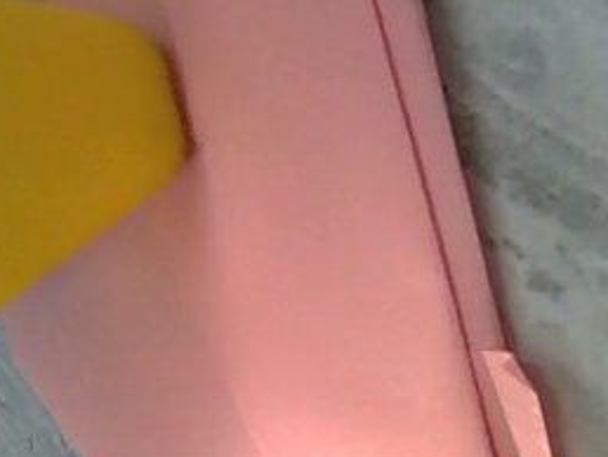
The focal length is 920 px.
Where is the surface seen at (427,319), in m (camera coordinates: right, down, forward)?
(0.010, 0.007, 0.072)

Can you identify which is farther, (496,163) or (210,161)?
(210,161)

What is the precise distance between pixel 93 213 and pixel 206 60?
0.059ft

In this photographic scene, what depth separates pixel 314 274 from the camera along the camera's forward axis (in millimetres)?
82

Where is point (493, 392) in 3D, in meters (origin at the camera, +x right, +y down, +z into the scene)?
(0.014, 0.012, 0.069)

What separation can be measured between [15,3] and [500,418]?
0.172ft

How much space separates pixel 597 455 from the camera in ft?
0.209

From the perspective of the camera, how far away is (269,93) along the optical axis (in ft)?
0.270

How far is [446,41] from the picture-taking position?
0.068 m

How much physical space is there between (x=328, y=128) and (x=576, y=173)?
23 millimetres

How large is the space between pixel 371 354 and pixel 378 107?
21 millimetres

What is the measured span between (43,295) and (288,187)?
6.3cm

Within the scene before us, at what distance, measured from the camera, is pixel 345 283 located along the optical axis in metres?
0.079

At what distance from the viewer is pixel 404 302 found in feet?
0.244

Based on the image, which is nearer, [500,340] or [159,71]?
[500,340]

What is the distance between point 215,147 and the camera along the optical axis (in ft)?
0.297

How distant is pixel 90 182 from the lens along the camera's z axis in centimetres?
8.4

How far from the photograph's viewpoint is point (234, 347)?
9.6 centimetres

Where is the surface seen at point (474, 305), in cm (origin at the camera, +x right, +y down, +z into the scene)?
(1.3, 0.6, 6.9)

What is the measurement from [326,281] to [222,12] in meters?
0.026
